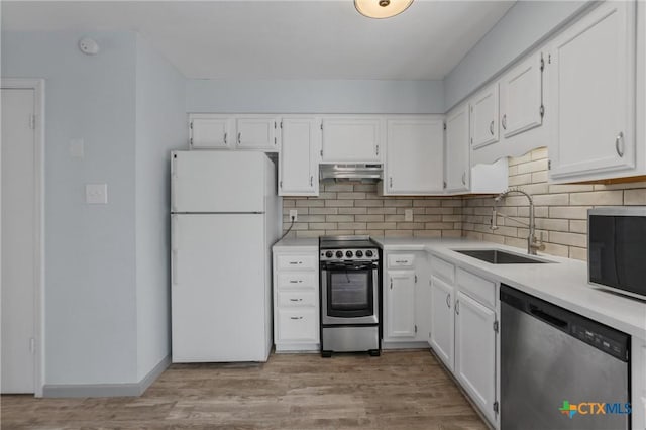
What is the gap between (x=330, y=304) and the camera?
2885mm

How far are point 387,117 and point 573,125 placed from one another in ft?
6.15

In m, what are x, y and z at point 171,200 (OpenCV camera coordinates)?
(-1.26, -0.12, 2.68)

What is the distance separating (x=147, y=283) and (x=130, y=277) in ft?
0.55

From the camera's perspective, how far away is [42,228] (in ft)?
7.45

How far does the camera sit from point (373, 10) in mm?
1792

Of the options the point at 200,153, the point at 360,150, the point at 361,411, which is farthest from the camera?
the point at 360,150

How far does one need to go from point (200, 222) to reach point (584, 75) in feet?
8.45

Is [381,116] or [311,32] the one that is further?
[381,116]

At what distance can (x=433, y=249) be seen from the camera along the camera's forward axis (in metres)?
2.68

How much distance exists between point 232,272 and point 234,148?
49.5 inches

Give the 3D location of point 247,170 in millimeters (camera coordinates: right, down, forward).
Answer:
(-614, -367, 2646)

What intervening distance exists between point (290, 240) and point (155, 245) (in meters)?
1.26

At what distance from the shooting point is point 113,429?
6.41 feet

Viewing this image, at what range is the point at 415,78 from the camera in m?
3.20

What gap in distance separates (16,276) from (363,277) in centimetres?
259

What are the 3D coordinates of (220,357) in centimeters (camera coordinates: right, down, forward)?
(-85, 118, 268)

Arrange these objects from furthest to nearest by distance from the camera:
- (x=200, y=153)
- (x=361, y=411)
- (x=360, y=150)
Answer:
1. (x=360, y=150)
2. (x=200, y=153)
3. (x=361, y=411)

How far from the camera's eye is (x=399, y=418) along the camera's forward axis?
2.03 m

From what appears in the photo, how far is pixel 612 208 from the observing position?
1.27 m

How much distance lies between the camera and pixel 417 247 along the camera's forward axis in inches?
114

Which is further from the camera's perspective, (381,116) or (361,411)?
(381,116)
